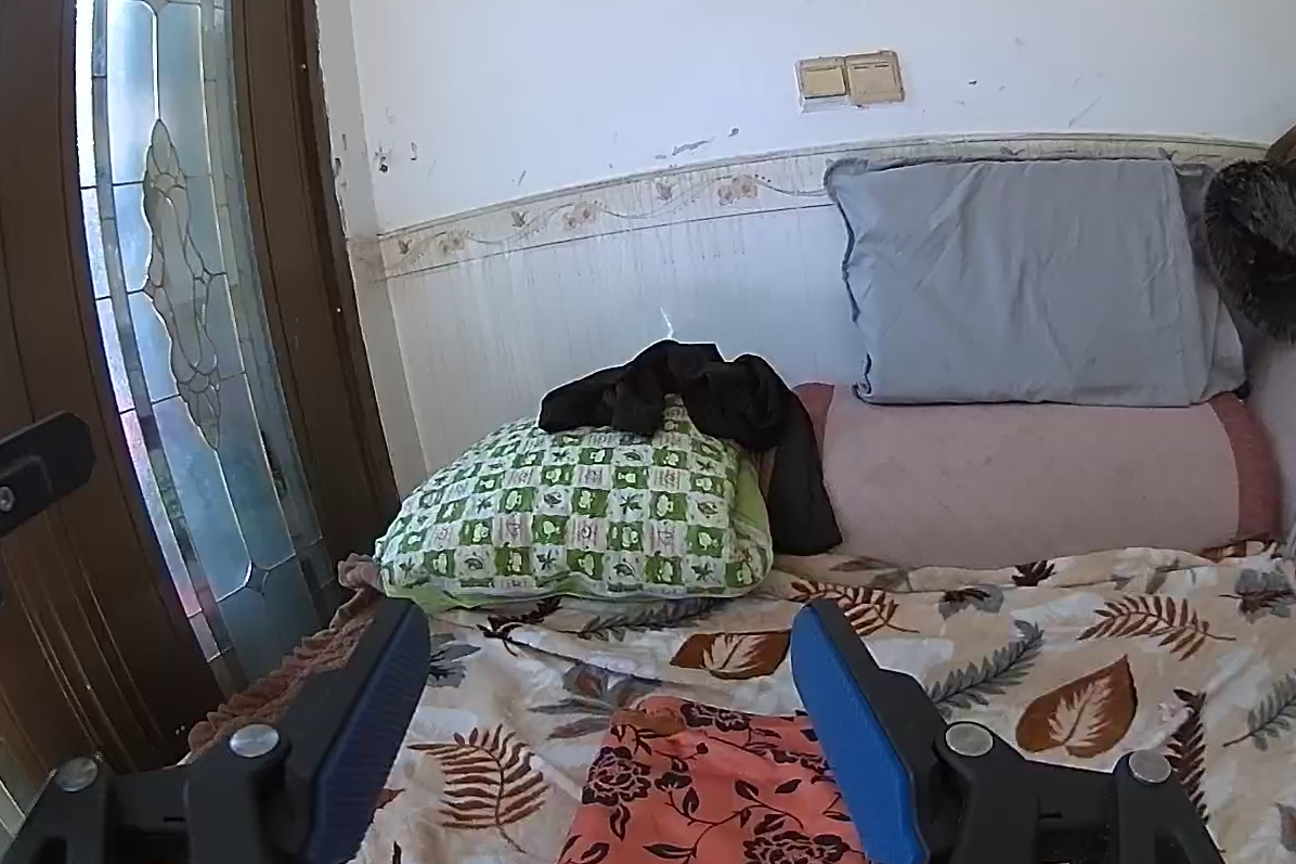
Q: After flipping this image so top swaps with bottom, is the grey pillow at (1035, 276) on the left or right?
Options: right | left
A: right
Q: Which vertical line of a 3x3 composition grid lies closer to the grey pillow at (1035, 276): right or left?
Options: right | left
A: right
